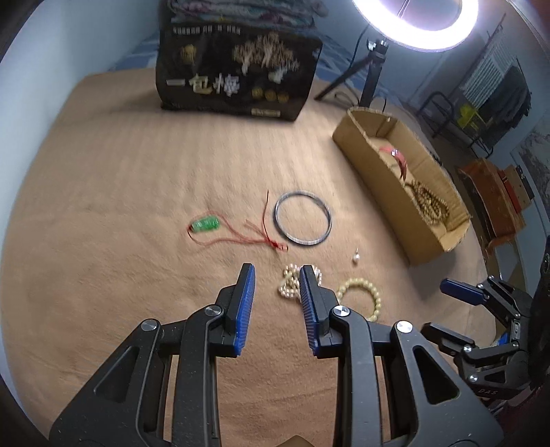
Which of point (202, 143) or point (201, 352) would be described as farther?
point (202, 143)

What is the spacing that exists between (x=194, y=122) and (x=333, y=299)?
0.293 metres

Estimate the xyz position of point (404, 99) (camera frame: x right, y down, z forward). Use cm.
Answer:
(130.1, -118.4, 161.1)

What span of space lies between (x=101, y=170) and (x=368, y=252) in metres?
0.353

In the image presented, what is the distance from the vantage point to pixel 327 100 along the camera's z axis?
1.339 feet

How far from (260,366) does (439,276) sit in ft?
0.986

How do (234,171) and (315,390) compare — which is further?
(234,171)

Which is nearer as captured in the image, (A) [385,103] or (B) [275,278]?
(B) [275,278]

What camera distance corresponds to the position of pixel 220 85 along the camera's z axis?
10.15 inches

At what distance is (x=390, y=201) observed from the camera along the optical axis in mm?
256

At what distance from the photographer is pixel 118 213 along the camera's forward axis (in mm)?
183

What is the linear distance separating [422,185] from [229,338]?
402 millimetres

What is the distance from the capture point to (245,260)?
20.2 centimetres

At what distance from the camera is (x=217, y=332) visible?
0.225 ft

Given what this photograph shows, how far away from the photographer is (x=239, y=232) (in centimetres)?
21.4

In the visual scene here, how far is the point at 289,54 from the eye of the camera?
23.3cm

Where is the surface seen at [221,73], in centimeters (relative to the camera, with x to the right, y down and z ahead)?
(-7.7, -20.4, 24.4)

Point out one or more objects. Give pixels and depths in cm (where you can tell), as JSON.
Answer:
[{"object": "tripod", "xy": [373, 65], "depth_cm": 27.0}, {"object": "single pearl stud", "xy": [356, 259], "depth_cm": 23.0}, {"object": "red cord", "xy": [205, 225]}, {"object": "black printed bag", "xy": [237, 72], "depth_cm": 24.8}, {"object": "dark bangle", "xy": [303, 217]}, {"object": "pale bead bracelet", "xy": [361, 297]}]
